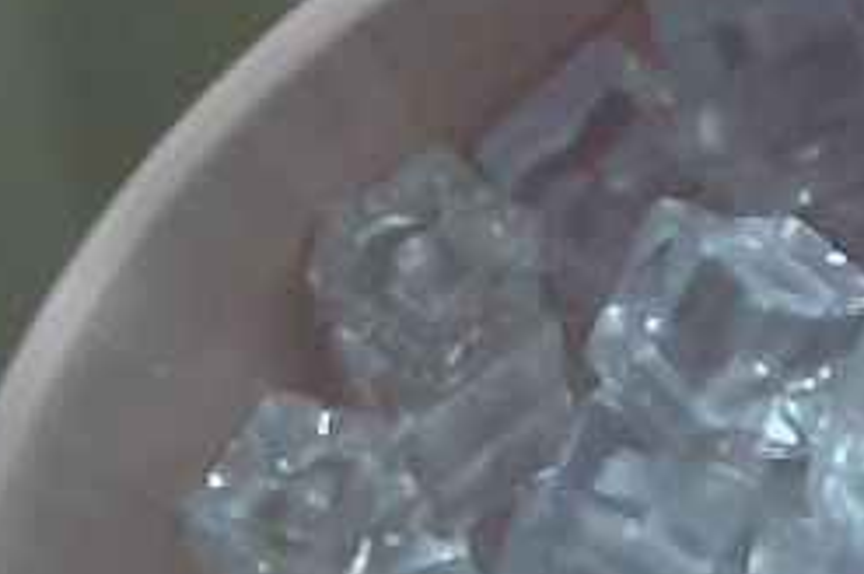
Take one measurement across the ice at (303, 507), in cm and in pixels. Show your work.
True span: about 2.2 cm
Edges: (227, 448), (385, 570)
Apparent span = sqrt((385 - 227)^2 + (570 - 448)^2) = 200 px
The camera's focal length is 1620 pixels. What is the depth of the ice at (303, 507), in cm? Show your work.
Depth = focal length * true span / apparent span = 1620 * 2.2 / 200 = 17.8 cm
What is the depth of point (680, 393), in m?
0.175
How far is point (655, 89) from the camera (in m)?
0.177
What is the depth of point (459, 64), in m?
0.163
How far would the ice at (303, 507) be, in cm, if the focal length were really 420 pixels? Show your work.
Depth = focal length * true span / apparent span = 420 * 2.2 / 200 = 4.6 cm
